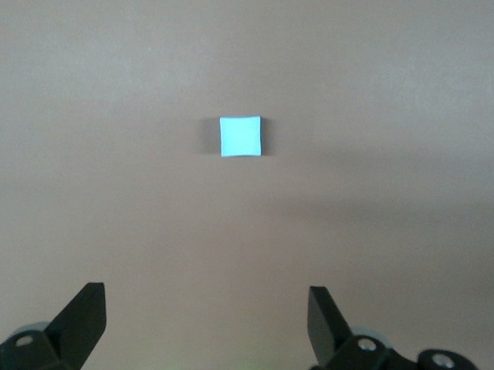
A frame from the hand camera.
Side offset from my fingertips to the blue block at (x=240, y=135), in centimetres? Leave out the unit. Positive means right. -> 2.8
Does the TCP fall short of the blue block at (x=240, y=135) after 80 centimeters along its heading? -> no
